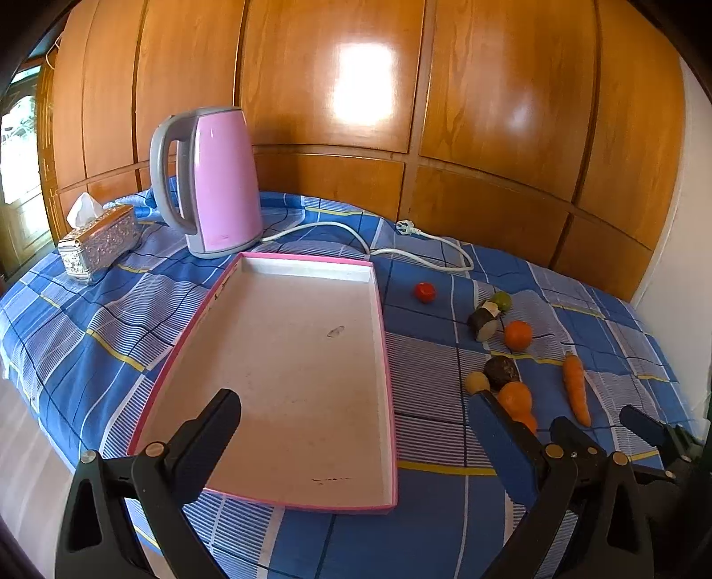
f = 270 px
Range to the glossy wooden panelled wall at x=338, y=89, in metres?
0.402m
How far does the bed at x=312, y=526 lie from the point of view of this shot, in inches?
5.5in
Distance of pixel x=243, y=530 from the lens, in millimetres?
129mm
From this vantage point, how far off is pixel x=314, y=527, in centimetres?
14.0cm
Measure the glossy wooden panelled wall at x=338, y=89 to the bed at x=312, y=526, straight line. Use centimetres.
62.8cm
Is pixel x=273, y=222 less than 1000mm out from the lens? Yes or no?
yes
